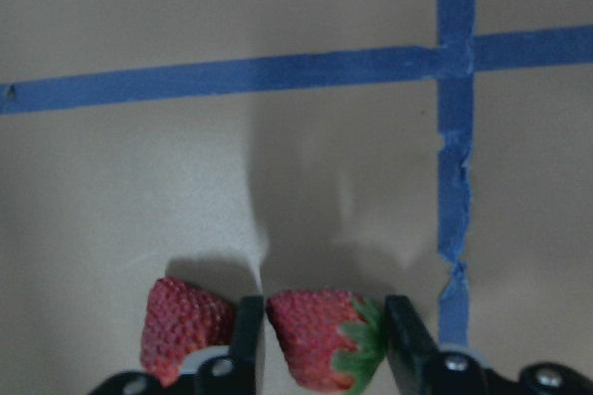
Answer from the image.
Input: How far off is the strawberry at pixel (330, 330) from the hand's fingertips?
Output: 34mm
